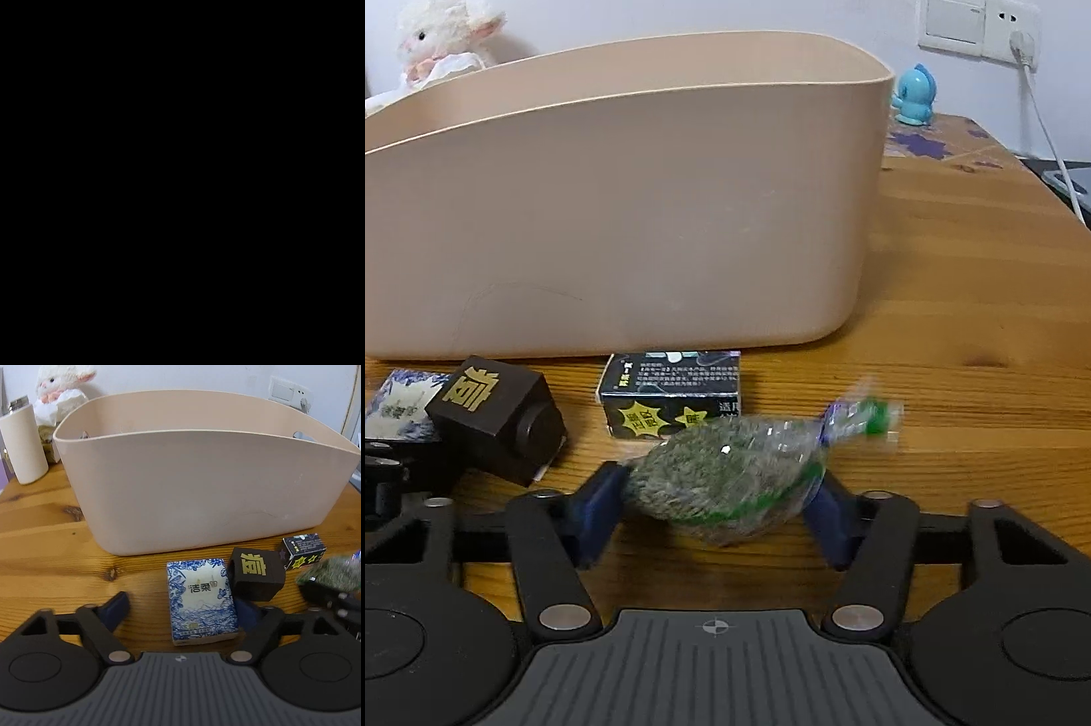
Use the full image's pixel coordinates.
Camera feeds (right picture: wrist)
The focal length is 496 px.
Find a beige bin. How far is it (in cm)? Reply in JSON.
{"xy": [585, 211], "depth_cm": 15.7}
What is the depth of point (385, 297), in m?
0.186
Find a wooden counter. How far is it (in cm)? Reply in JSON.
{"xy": [1017, 397], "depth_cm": 18.8}
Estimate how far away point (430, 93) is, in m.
0.278
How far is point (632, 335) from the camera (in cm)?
20.2
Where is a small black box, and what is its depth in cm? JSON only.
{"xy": [675, 397], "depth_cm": 17.0}
